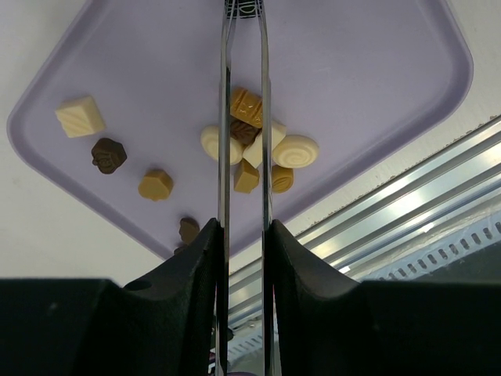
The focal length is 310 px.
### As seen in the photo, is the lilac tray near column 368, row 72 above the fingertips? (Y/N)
Y

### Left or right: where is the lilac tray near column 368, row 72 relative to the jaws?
Right

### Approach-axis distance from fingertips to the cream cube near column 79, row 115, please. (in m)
0.107 meters

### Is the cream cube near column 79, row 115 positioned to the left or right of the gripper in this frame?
Left

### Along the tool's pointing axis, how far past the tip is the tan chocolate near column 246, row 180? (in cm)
8.1 centimeters

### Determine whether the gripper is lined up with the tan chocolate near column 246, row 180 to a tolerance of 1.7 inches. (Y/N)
N

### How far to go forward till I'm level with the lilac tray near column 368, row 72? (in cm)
12.1 centimeters

